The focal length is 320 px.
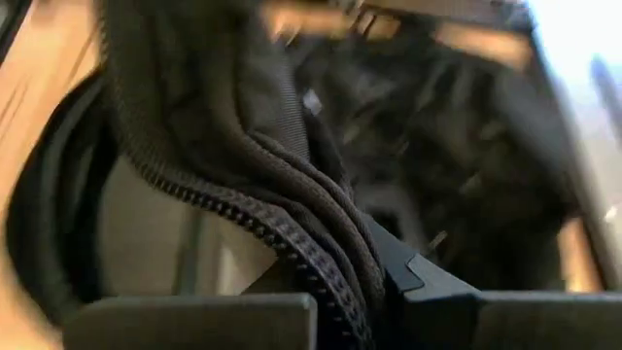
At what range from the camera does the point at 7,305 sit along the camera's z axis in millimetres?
281

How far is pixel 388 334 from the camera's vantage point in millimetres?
70

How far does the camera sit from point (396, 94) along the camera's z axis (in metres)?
0.41

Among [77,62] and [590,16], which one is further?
[590,16]

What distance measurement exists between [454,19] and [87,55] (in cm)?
51.7

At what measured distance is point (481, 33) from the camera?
1.616 ft

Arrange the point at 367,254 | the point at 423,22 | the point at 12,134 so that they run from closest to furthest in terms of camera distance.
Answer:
1. the point at 367,254
2. the point at 12,134
3. the point at 423,22

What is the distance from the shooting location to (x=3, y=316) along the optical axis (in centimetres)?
27.8

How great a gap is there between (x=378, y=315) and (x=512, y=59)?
554mm

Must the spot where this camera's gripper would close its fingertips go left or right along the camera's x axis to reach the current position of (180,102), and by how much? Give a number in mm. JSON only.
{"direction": "left", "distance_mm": 46}

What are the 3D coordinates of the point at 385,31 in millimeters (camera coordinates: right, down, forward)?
(107, -211, 457)

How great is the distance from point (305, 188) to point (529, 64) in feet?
1.85

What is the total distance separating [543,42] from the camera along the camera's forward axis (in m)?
0.51

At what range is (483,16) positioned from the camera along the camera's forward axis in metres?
0.50

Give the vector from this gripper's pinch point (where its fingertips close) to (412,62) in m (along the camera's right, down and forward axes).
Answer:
(0.127, -0.174, 0.320)

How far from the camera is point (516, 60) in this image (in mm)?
485

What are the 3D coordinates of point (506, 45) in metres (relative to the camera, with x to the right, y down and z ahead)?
(0.310, -0.208, 0.496)

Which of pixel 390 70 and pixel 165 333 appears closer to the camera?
pixel 165 333

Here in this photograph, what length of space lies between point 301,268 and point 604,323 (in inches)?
1.80

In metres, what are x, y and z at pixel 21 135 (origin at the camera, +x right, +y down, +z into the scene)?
(-0.313, -0.043, 0.336)

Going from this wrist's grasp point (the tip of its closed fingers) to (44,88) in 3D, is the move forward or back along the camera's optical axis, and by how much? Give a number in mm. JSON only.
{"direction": "forward", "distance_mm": 249}

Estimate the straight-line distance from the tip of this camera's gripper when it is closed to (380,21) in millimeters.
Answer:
442

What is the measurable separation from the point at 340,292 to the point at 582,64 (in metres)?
0.66

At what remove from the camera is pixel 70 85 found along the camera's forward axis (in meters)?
0.36

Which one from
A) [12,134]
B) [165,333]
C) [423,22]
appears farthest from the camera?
[423,22]

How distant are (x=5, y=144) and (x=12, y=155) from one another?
15 millimetres

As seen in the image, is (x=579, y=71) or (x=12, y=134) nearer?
(x=12, y=134)
